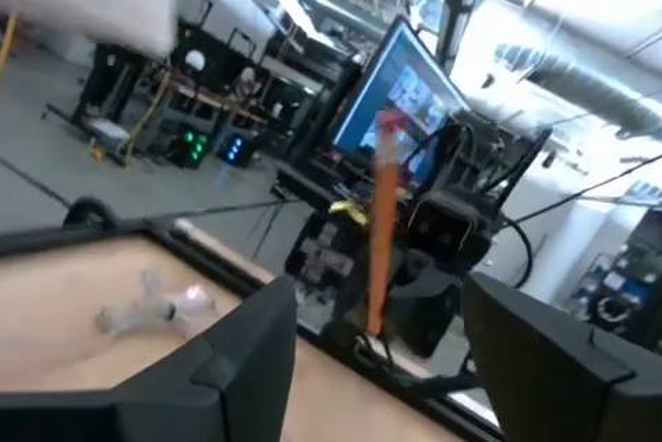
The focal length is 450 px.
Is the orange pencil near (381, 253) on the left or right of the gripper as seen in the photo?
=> The orange pencil near (381, 253)? right.
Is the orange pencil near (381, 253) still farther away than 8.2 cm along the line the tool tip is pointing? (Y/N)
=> Y
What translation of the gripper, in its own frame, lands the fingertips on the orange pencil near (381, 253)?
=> Go 2.1 cm to the right, 7.6 cm down and 18.0 cm forward.
